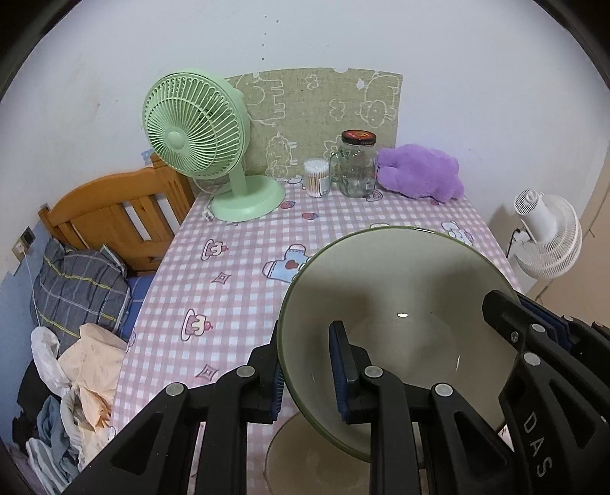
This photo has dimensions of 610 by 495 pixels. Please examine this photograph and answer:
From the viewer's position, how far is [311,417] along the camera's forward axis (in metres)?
0.072

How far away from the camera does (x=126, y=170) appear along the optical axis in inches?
20.17

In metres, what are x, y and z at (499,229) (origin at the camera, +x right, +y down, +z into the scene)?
(0.734, -0.142, 0.667)

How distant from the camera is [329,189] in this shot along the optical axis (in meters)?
0.504

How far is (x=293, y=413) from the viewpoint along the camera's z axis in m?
0.235

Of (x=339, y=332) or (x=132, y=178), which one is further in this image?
(x=132, y=178)

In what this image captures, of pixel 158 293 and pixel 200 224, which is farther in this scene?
pixel 200 224

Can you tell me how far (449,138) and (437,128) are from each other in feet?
0.158

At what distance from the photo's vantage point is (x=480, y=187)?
553mm

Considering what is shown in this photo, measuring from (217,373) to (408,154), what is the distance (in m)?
0.564

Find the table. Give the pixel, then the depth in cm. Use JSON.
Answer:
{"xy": [236, 274], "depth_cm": 37.5}

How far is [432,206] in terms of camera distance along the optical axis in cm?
47.4

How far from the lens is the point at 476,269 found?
4.45 inches

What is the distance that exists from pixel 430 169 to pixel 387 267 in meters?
0.440

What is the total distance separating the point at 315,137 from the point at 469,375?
54.6 centimetres

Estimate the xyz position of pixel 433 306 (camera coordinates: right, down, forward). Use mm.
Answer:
(81, 26, 134)

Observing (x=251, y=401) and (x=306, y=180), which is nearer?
(x=251, y=401)

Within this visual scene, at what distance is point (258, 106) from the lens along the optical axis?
1.422 ft
